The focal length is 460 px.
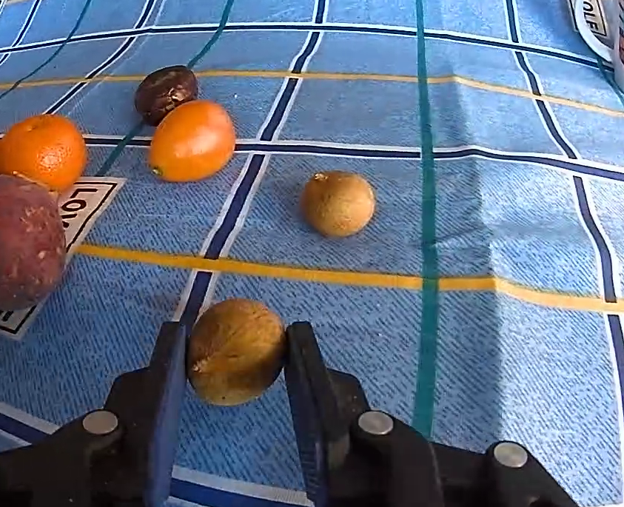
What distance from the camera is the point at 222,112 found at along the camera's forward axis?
0.618 feet

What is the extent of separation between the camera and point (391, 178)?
193 mm

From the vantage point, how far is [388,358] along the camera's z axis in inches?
5.29

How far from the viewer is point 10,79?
0.307 meters

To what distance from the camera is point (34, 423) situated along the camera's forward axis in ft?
0.383

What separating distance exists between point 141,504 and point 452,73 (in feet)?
0.894

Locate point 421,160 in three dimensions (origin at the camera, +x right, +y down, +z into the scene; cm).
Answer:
(5.0, -4.1, 19.9)

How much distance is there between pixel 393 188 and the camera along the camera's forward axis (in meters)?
0.189

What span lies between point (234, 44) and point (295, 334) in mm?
263

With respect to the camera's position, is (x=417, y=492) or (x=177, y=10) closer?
(x=417, y=492)

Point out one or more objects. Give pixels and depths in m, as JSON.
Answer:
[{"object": "small brown round fruit", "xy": [237, 351], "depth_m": 0.108}, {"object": "blue checked cloth", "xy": [485, 227], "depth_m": 0.168}]

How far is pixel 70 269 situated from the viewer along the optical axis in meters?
0.162

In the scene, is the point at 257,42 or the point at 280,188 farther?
the point at 257,42

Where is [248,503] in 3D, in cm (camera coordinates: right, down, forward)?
(-1.4, 6.5, 10.5)

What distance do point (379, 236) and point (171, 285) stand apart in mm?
79

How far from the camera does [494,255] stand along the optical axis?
158 millimetres

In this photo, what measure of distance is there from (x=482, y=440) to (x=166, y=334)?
9.0 centimetres

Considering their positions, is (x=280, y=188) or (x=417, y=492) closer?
(x=417, y=492)
